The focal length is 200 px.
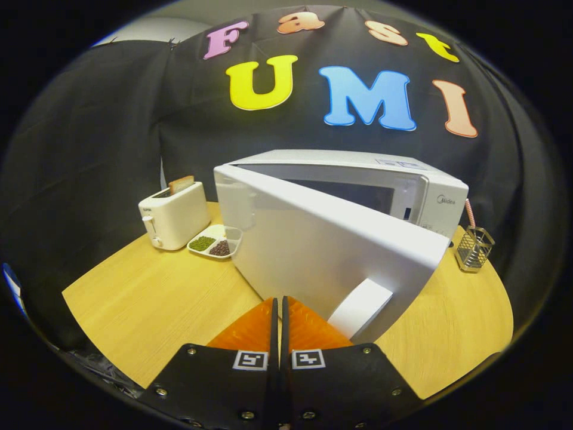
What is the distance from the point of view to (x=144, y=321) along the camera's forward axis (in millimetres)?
247

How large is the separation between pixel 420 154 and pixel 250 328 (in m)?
0.763

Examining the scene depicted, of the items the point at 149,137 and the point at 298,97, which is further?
the point at 149,137

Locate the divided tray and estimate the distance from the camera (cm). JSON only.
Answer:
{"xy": [215, 242], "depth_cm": 51.0}

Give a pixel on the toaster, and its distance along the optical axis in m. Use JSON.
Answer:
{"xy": [174, 215], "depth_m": 0.465}

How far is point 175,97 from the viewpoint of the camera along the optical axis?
706 millimetres

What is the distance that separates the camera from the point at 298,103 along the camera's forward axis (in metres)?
0.621

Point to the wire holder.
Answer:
(473, 248)

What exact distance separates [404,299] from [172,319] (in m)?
0.372

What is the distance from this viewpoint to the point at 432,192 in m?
0.209

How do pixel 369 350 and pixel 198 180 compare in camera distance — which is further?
pixel 198 180

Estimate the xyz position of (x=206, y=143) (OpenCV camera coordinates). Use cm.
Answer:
(-35.9, -38.0, 78.5)

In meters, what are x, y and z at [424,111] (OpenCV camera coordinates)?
(0.497, -0.431, 0.470)

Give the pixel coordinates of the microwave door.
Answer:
[335,251]

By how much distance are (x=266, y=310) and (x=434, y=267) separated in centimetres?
10.9

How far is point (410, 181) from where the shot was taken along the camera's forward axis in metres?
0.236

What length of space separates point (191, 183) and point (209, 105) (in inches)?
18.80

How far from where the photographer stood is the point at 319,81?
1.825 ft

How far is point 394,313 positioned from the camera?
0.100 meters

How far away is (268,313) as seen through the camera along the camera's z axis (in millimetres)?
115

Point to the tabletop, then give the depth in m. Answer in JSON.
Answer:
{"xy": [151, 298], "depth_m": 0.311}

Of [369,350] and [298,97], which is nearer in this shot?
[369,350]
